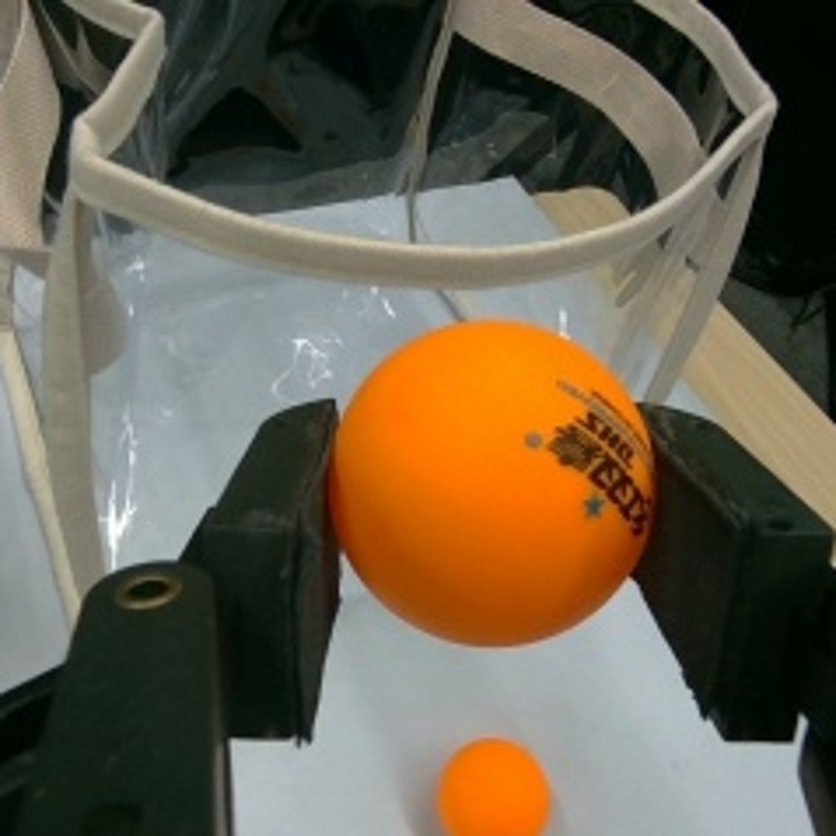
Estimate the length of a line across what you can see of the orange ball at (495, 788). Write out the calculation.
Physical size: about 3.8 cm
Edges: (438, 788), (547, 788)
Size in the image = 547 - 438 = 109 px
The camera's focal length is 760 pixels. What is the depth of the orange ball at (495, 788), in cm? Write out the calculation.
Depth = focal length * physical size / size in the image = 760 * 3.8 / 109 = 26.5 cm
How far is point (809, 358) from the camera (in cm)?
147.6
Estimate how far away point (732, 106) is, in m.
0.254
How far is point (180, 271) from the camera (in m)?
0.438
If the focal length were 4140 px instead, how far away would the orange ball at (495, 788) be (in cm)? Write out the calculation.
Depth = focal length * physical size / size in the image = 4140 * 3.8 / 109 = 144.3 cm
